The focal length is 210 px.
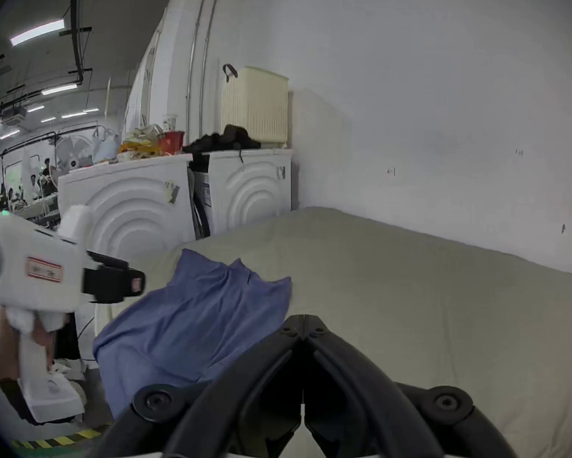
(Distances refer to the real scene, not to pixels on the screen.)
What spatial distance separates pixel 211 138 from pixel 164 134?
0.861 ft

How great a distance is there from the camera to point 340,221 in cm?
99.5

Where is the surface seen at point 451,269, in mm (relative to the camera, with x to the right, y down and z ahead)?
(526, 133, 522)

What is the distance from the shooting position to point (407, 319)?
36.2cm

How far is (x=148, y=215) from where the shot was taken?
28.24 inches

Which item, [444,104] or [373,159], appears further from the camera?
[373,159]

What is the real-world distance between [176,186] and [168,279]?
415 millimetres

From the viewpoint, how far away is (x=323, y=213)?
44.19 inches

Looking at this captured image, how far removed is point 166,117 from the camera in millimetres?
721

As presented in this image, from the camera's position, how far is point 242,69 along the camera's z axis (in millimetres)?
921

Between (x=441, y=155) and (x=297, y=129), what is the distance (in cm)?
91.3

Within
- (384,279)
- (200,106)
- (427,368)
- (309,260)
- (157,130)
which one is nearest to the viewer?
(427,368)

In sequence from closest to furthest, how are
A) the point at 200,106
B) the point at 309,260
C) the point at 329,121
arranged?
the point at 309,260, the point at 329,121, the point at 200,106

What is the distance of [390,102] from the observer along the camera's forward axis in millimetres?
848

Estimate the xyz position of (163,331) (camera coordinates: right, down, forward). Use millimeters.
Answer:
(-253, 205, 351)

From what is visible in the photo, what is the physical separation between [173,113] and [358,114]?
54.38 inches

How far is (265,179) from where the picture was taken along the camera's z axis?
1.12 metres

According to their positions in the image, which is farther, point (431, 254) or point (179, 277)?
point (431, 254)

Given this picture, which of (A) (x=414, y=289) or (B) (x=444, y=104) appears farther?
(B) (x=444, y=104)

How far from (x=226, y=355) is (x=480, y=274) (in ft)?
2.44

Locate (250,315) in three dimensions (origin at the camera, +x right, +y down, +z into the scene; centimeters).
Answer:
(-7.7, 18.0, 41.2)

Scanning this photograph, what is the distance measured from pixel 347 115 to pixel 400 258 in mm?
855

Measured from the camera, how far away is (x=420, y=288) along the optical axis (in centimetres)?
45.2
